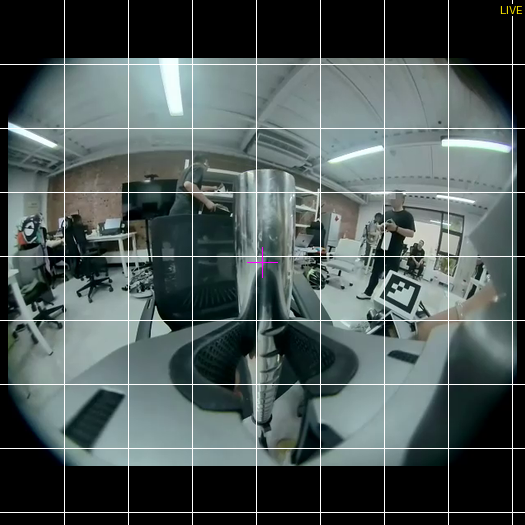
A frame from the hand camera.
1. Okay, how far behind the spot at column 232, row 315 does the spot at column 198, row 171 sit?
approx. 338 millimeters
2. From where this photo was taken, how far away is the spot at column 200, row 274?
approx. 559 millimeters
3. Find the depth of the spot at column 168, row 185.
approx. 1805 millimeters
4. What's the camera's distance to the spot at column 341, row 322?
approx. 1338 millimeters
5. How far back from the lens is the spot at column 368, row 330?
approx. 1065 millimeters
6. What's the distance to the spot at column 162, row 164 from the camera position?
approx. 1892 millimeters
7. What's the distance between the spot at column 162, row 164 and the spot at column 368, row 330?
approx. 4609 millimeters
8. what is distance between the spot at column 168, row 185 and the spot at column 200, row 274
approx. 2453 millimeters
